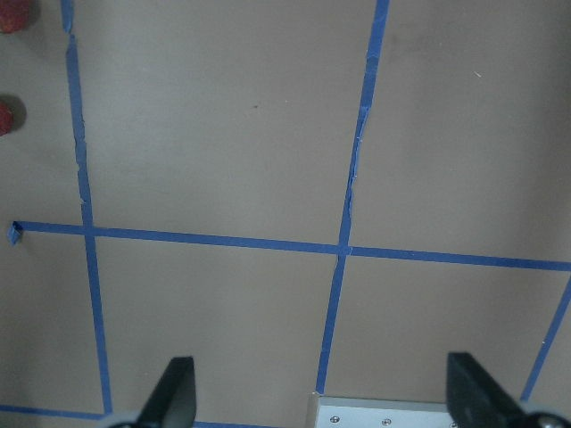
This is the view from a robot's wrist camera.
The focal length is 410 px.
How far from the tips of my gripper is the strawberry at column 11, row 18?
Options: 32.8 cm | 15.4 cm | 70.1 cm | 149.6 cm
32.8 cm
